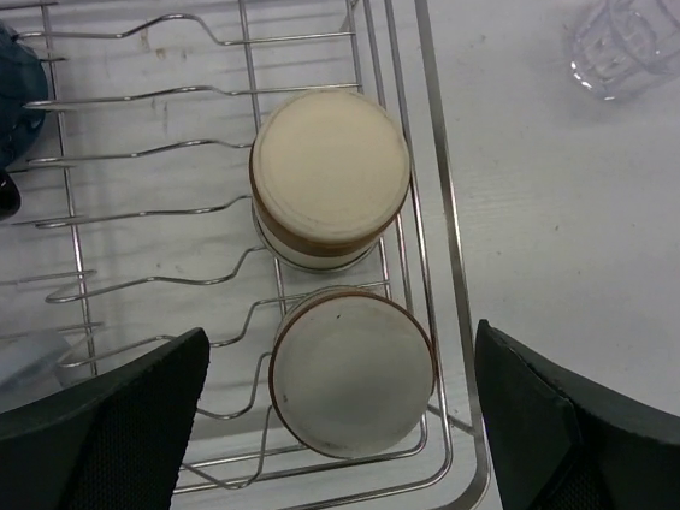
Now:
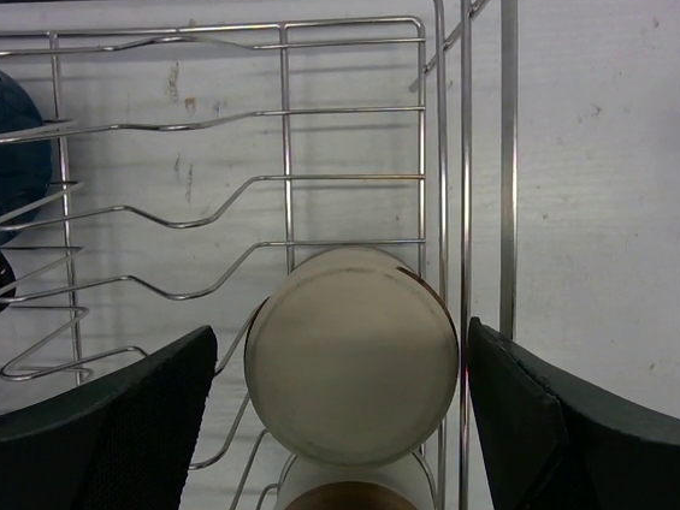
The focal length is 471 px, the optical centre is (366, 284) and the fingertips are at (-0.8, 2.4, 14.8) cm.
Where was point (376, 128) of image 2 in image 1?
[318, 61]
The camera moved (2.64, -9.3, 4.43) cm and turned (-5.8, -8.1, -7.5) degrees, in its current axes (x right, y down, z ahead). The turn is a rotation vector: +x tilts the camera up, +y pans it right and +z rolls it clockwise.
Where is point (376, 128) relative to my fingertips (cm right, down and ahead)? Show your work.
Match in image 1: (318, 61)
Lens distortion: small
Without the rotation = (318, 61) rotated by (5.8, 8.1, 7.5) degrees = (418, -1)
Shift in y = -1 - 128 = -129 px
Pixels from centre = -1 - 284 = -285 px
Depth = (focal length * move down - pixels from centre * move ahead) / shift = (471 * (-9.3) - (-285) * 4.43) / (-129) = (-4380.3 - (-1262.55)) / (-129) = -3117.75 / (-129) = 24.2 cm
Right of the camera = (x - centre x) * depth / focal length = (376 - 366) * 24.2 / 471 = 0.5 cm
Down from the camera = (y - centre y) * depth / focal length = (128 - 284) * 24.2 / 471 = -8.0 cm
Offset = (right, down, depth) - fingertips = (0.5, -8.0, 24.2) - (-0.8, 2.4, 14.8) = (1.3, -10.4, 9.4) cm
Would the fingertips close on that exact spot? no
